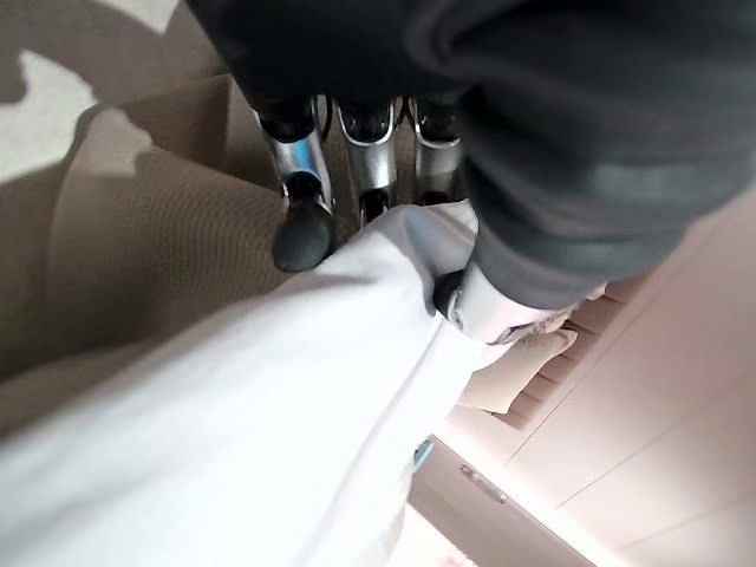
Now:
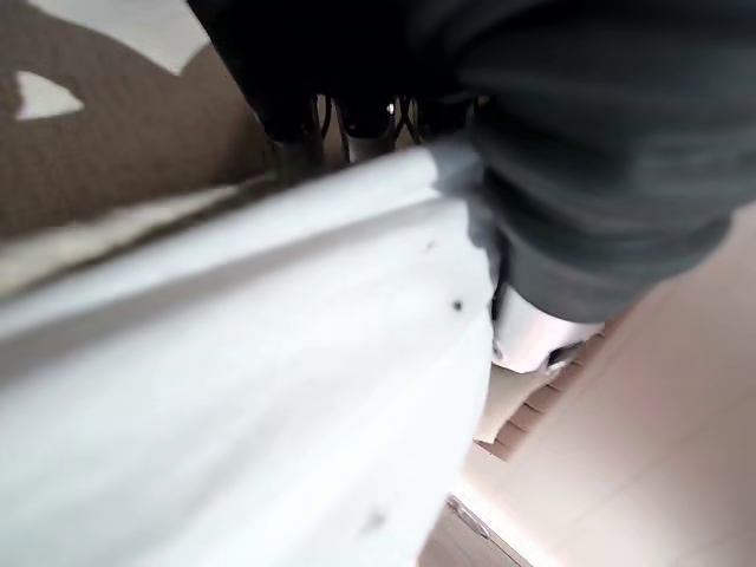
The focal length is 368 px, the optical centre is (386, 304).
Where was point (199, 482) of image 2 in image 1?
out of view
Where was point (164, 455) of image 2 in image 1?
out of view
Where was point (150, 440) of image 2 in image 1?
out of view
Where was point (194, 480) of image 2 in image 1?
out of view
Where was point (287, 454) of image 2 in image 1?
out of view
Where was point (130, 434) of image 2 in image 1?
out of view
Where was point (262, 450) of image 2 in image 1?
out of view
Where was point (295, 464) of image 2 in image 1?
out of view
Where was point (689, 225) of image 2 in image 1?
on the gripper
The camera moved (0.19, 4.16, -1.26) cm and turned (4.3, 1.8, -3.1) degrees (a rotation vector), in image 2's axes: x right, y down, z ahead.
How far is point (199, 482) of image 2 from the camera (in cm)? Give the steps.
Match in image 1: out of view, so can't triangulate
Depth: about 9.2 cm
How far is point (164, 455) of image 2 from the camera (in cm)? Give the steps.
Match in image 1: out of view, so can't triangulate
Depth: about 8.7 cm
